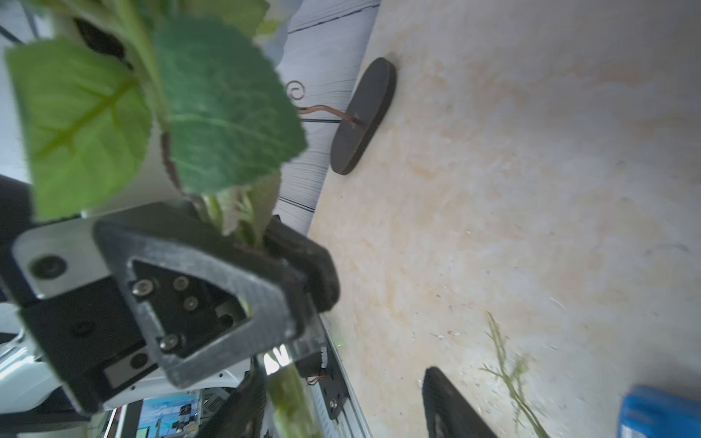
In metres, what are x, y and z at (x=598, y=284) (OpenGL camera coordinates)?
(0.180, -0.038, -0.175)

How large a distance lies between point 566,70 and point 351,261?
35.5 cm

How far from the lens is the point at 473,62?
11.39 inches

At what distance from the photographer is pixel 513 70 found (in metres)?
0.247

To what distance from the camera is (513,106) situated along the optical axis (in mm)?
242

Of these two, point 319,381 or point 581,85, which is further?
point 319,381

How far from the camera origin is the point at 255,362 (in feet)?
0.298

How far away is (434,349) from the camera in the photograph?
283mm

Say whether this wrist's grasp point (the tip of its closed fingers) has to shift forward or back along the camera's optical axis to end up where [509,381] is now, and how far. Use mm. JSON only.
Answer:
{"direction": "forward", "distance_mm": 119}

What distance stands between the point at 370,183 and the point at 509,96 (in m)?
0.232

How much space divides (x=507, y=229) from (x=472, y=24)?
0.790 feet

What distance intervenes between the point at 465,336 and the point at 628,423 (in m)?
0.115

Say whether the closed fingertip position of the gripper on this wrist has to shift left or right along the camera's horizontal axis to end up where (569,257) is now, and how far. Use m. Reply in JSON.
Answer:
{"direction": "right", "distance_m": 0.173}

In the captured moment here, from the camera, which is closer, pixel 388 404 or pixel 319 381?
pixel 388 404

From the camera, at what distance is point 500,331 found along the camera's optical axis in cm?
22.6

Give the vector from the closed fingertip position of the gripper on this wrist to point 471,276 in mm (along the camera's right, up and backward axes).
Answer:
(130, 2, -162)

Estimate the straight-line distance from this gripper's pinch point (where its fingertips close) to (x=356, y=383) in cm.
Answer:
35.5

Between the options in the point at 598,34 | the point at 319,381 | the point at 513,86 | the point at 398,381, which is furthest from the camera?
the point at 319,381

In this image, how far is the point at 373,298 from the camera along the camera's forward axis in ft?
1.269

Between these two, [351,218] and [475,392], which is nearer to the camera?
[475,392]

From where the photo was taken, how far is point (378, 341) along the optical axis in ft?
1.200

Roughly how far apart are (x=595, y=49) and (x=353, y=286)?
385 mm

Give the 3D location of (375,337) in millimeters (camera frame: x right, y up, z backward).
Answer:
(45, -155, -371)

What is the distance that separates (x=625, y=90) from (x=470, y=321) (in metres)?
0.210

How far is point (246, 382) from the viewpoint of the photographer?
0.083m

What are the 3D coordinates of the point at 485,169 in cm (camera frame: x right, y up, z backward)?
(14.7, 5.7, -25.8)

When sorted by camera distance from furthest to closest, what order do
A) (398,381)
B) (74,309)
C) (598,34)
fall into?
(398,381)
(598,34)
(74,309)
